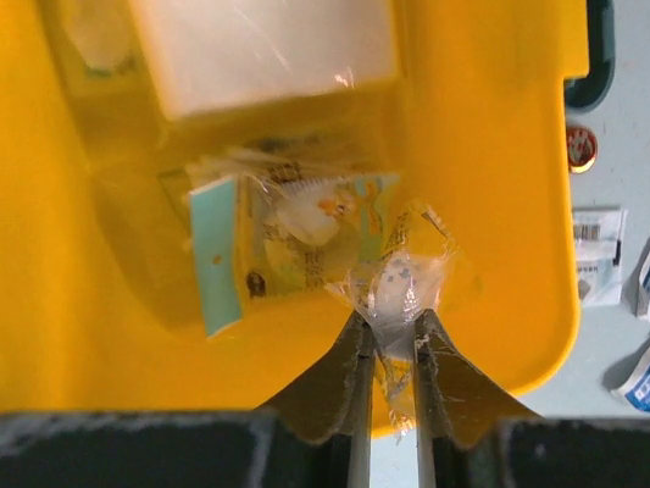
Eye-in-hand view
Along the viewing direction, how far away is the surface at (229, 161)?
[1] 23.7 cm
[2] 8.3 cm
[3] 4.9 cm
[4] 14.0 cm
[1]
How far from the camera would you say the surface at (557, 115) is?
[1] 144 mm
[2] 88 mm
[1]
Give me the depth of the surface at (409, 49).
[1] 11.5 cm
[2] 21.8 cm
[2]
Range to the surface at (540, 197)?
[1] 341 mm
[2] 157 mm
[2]
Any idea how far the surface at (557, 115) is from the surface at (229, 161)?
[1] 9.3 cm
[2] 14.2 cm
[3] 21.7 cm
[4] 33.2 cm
[2]
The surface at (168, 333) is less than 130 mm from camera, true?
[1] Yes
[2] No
[2]
